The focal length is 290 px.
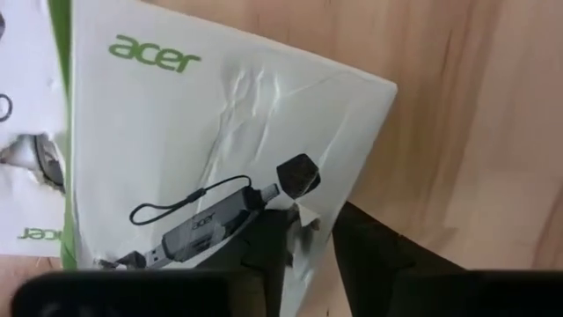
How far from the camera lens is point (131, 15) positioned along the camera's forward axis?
0.265ft

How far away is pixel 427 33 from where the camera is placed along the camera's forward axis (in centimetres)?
9.4

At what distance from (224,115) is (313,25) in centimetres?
4.1

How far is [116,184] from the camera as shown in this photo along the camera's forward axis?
9.9cm

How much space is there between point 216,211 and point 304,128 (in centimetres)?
4.2

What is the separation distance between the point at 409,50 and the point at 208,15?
0.221 feet

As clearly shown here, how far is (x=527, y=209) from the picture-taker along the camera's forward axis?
0.122 m

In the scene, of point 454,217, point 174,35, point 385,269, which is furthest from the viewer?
point 454,217

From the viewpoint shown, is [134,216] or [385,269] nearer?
[385,269]

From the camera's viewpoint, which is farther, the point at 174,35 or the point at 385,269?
the point at 174,35

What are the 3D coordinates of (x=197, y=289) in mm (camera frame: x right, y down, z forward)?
(-11, 16, 35)

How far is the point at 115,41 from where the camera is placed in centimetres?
8.3

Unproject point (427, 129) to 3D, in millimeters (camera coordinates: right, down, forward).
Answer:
(54, -12, 107)

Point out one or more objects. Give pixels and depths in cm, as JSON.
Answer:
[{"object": "card", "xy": [202, 132], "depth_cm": 9.4}]

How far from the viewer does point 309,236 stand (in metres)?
0.104

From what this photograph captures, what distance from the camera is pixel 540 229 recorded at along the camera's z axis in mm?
126

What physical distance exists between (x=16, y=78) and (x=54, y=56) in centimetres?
1.5

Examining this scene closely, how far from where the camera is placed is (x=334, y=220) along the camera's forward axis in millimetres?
102
